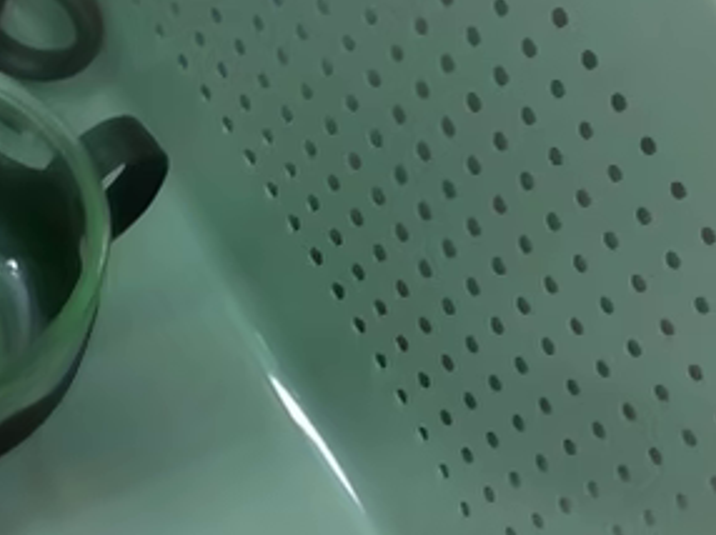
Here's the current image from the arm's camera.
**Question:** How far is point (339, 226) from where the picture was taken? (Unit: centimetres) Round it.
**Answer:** 36

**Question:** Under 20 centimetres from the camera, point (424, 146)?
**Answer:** no

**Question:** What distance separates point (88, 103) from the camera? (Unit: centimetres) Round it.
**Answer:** 41

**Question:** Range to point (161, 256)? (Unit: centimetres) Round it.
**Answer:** 40

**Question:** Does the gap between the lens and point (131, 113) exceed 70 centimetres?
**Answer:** no

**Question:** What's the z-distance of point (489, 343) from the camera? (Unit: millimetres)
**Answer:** 343

